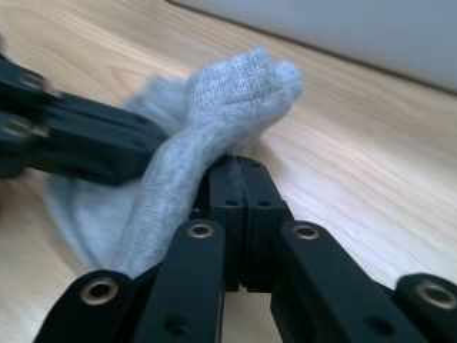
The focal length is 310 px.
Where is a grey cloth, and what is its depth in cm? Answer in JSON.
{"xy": [216, 110], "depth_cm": 8.5}
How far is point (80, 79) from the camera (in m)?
0.175
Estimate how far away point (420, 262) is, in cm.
10.5
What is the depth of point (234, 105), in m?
0.084
